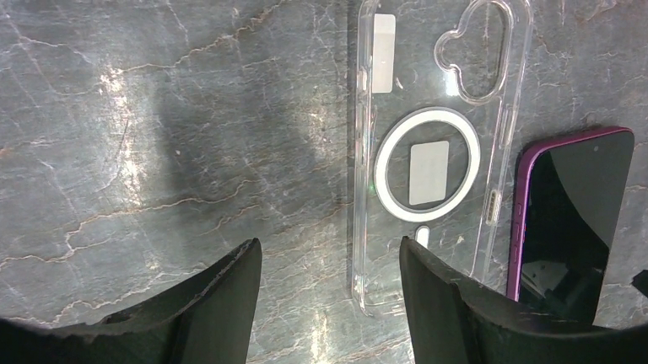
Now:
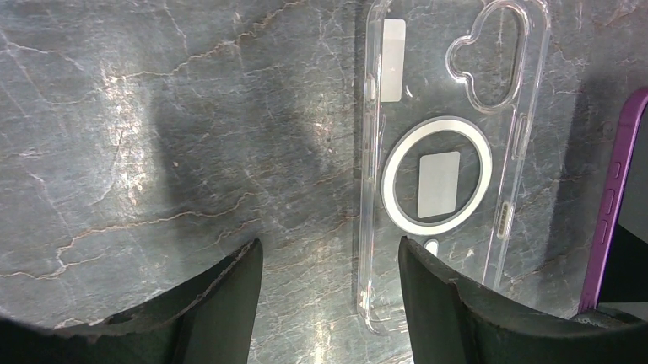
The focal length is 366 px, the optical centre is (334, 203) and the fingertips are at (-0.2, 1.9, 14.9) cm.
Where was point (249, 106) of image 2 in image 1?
[247, 97]
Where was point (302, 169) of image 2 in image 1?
[298, 158]
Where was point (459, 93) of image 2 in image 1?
[447, 84]
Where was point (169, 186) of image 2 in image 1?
[171, 173]
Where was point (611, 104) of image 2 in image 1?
[594, 96]
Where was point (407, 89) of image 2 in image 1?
[398, 81]
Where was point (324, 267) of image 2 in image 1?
[320, 252]
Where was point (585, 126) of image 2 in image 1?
[569, 117]
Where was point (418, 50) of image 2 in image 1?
[408, 44]
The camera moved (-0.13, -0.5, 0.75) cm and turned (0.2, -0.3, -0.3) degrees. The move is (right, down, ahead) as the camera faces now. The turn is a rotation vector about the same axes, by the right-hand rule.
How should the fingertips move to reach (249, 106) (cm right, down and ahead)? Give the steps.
In image 1: (247, 97)
Lens distortion: small
Corrected for the turn = (247, 97) rotated by (-0.2, 0.3, 0.3) degrees = (250, 98)
Disparity in y = 98 - 106 = -8 px, too small to triangulate
Estimated depth ≈ 13.2 cm
Right of the camera = (x - centre x) × depth / focal length = (249 - 334) × 13.2 / 366 = -3.1 cm
Down from the camera = (y - centre y) × depth / focal length = (106 - 203) × 13.2 / 366 = -3.5 cm
From the fingertips = (right, down, depth) - fingertips = (-3.1, -3.5, 13.2) - (-0.2, 1.9, 14.9) = (-2.9, -5.4, -1.7) cm
Between the fingers? no
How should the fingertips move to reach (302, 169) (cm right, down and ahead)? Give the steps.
In image 1: (298, 158)
Lens distortion: small
Corrected for the turn = (298, 158) rotated by (-0.2, 0.3, 0.3) degrees = (300, 159)
Disparity in y = 159 - 169 = -10 px
Pixels from centre = 159 - 203 = -44 px
Depth = (focal length × move down - pixels from centre × move ahead) / disparity = (366 × (-0.5) - (-44) × 0.75) / (-10) = (-183 - (-33)) / (-10) = -150 / (-10) = 15.0 cm
Right of the camera = (x - centre x) × depth / focal length = (302 - 334) × 15.0 / 366 = -1.3 cm
Down from the camera = (y - centre y) × depth / focal length = (169 - 203) × 15.0 / 366 = -1.4 cm
From the fingertips = (right, down, depth) - fingertips = (-1.3, -1.4, 15.0) - (-0.2, 1.9, 14.9) = (-1.1, -3.3, 0.1) cm
Between the fingers? no
